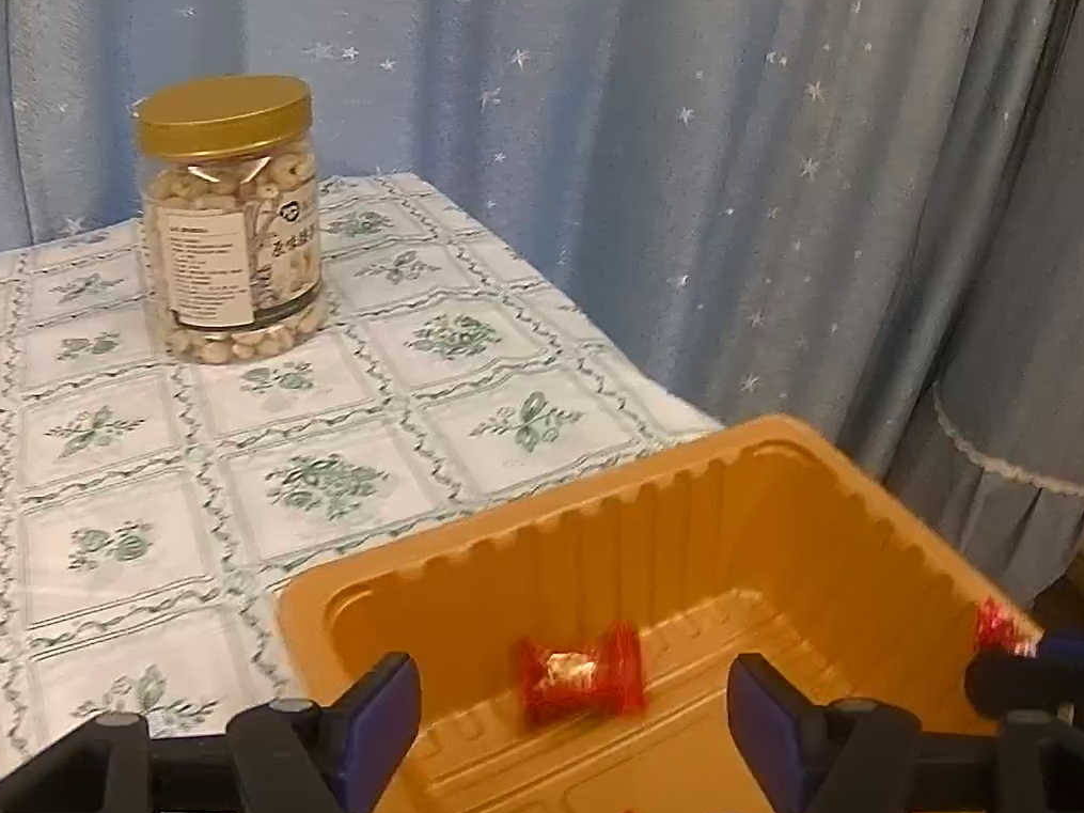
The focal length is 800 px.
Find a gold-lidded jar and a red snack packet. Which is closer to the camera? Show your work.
Gold-lidded jar: pixel (226, 149), depth ≈ 33.9 cm
Red snack packet: pixel (559, 678), depth ≈ 26.3 cm
Comparison: 26.3 < 33.9
Closer: red snack packet
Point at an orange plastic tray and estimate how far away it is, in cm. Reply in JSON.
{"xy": [749, 538], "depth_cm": 31.5}
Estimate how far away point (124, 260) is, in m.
0.482
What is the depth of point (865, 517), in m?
0.283
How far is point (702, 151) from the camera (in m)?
0.772
